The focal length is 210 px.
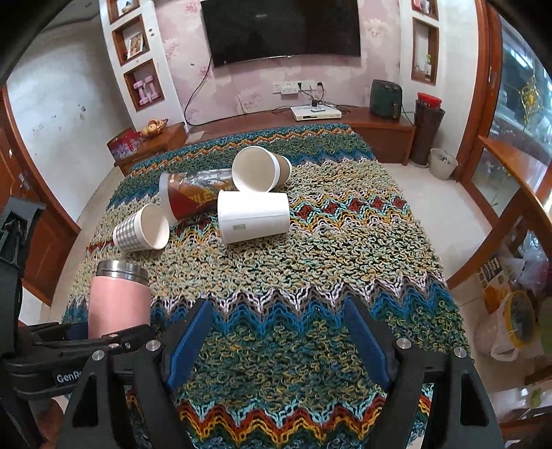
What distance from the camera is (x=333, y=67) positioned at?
1.17 meters

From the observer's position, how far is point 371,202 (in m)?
0.31

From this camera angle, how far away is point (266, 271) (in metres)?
0.26

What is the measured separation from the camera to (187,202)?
0.938 feet

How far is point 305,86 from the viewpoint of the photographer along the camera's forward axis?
129.7 centimetres

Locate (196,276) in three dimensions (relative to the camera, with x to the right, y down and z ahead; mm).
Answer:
(-109, 43, 265)

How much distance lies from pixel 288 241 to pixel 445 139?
6.535 ft

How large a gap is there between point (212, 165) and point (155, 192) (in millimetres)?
143

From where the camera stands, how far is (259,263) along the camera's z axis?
0.873 ft

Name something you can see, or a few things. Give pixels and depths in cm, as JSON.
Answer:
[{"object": "grey checked paper cup", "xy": [141, 229], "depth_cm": 25.3}, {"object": "white paper cup", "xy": [253, 215], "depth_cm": 24.7}, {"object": "brown-sleeved cup", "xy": [260, 169], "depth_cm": 28.4}, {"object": "wooden cabinet", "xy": [382, 143], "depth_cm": 130.6}, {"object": "wooden TV bench", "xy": [379, 124], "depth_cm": 118.9}, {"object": "knitted zigzag cloth", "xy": [310, 276], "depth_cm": 24.7}]

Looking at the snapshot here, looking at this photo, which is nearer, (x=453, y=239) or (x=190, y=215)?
(x=190, y=215)

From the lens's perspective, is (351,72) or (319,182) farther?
(351,72)

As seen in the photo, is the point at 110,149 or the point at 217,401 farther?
the point at 110,149

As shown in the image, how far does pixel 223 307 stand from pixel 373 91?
1.71 meters

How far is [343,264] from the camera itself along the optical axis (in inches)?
9.94

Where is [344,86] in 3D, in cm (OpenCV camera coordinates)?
(51.7, -123.8, 129.0)

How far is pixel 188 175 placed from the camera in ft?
0.94

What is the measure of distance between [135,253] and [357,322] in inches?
13.82
